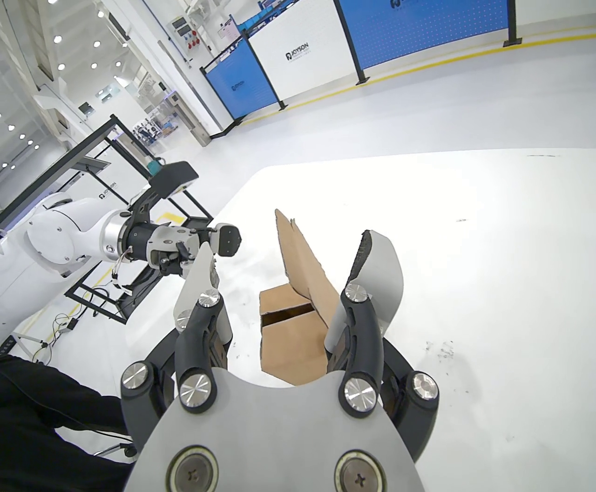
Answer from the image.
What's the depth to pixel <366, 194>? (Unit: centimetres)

39 centimeters

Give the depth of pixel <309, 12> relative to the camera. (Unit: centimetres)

220 centimeters

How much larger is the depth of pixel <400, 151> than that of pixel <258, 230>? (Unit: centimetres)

92 centimeters

